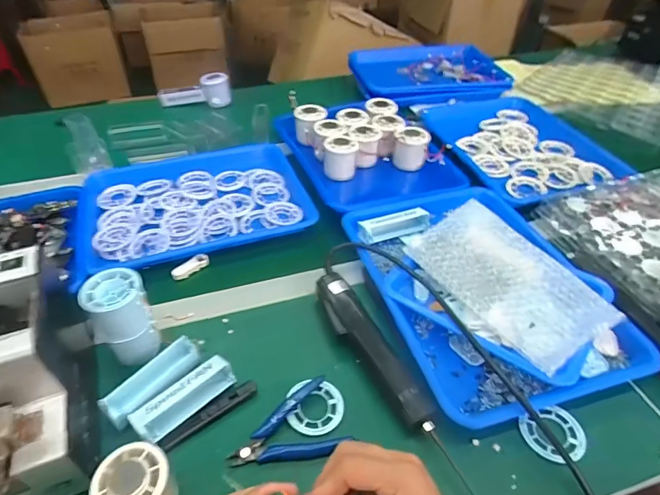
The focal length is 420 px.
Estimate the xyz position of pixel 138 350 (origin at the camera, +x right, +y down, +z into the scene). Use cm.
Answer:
(-22.0, 11.8, 47.2)

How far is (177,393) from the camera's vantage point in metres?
0.409

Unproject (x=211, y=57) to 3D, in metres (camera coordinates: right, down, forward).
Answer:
(-0.722, -1.150, 2.514)

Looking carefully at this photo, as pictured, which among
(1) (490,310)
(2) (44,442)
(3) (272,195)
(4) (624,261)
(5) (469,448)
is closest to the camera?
(2) (44,442)

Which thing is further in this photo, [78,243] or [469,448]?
[78,243]

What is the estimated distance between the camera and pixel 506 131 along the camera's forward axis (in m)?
0.850

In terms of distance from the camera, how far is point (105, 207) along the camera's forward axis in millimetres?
650

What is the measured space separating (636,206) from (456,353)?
0.383 meters

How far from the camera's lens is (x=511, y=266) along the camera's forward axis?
0.511 m

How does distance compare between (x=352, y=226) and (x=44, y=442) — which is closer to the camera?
(x=44, y=442)

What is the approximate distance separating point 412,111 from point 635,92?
1.971ft

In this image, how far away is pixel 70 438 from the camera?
1.079ft

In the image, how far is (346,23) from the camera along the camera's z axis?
1.612m

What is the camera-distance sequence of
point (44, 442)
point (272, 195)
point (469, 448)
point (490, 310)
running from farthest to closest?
point (272, 195), point (490, 310), point (469, 448), point (44, 442)

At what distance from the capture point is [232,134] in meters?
0.833

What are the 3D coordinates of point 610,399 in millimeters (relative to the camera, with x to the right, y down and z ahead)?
(352, 191, 555)

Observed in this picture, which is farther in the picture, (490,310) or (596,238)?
(596,238)

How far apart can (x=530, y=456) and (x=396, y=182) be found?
0.514 metres

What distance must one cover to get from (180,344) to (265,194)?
1.042ft

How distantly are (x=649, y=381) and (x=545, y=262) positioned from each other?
160mm

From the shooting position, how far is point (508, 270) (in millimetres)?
510

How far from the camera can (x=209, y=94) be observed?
2.985 ft

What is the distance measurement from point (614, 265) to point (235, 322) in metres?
0.481
